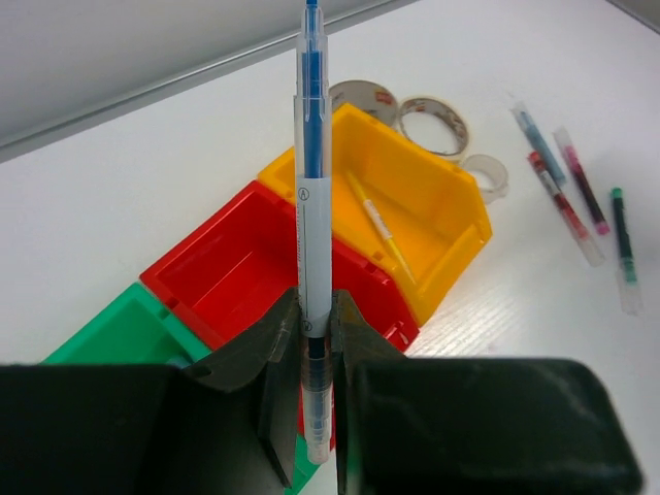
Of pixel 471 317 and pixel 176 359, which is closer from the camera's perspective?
pixel 176 359

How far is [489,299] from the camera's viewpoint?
1.221 ft

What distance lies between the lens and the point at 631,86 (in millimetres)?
512

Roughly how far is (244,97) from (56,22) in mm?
204

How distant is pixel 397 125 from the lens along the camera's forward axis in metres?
0.444

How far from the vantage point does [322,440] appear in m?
0.138

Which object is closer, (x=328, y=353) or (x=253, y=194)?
(x=328, y=353)

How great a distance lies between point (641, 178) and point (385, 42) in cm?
34.9

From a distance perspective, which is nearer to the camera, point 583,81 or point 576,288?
point 576,288

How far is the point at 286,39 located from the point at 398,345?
0.450 m

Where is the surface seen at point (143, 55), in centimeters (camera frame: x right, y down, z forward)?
(-23.3, -24.3, 49.2)

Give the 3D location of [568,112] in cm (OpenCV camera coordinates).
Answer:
(28.7, -17.0, 48.6)

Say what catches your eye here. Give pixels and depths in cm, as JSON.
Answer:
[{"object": "blue pen", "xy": [312, 155], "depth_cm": 10.6}, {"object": "thin yellow pen", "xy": [380, 222], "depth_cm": 39.4}]

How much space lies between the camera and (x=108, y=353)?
0.965 feet

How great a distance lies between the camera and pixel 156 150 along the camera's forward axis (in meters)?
0.438

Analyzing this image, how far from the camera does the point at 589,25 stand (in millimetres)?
569

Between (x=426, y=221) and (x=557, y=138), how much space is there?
0.698ft

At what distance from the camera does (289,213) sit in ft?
1.040
